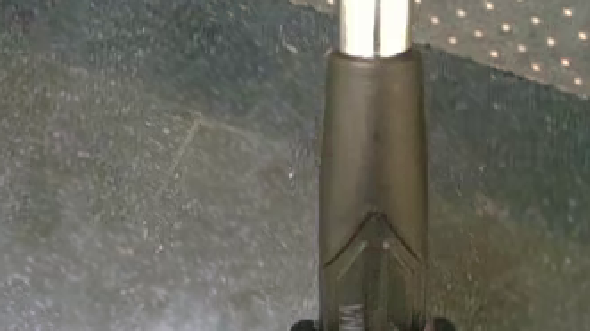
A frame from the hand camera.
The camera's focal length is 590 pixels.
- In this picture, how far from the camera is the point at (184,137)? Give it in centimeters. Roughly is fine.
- 35cm
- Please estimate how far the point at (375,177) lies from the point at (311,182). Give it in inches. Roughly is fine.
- 10in
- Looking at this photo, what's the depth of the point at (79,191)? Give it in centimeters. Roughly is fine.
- 34cm
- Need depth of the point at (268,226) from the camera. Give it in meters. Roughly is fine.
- 0.33m
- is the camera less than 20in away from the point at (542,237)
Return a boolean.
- True
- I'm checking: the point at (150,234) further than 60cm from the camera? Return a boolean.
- False
